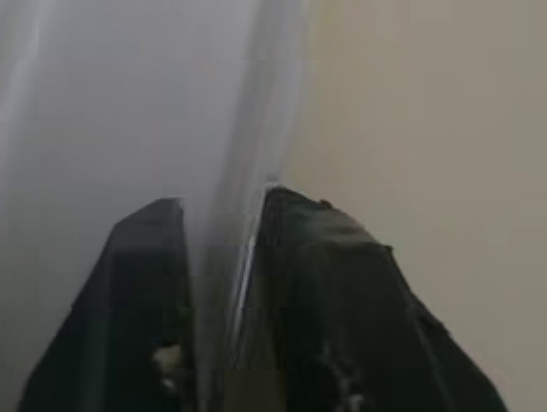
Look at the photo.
The spot at x=464, y=254 lies at roughly 10 centimetres from the camera.
From the camera, the spot at x=53, y=175 is more distant than the spot at x=447, y=372 by 3 centimetres.
The straight-line distance between the spot at x=252, y=37 and the spot at x=464, y=254 is 4 centimetres.
From the spot at x=53, y=175 to the spot at x=165, y=118 it is 2 centimetres.
A straight line from the spot at x=447, y=372 to the spot at x=205, y=138 would be 5 centimetres long.
As far as I can tell, the spot at x=49, y=80 is 11 centimetres from the camera.
The camera depth at the spot at x=252, y=37 is 12 centimetres.
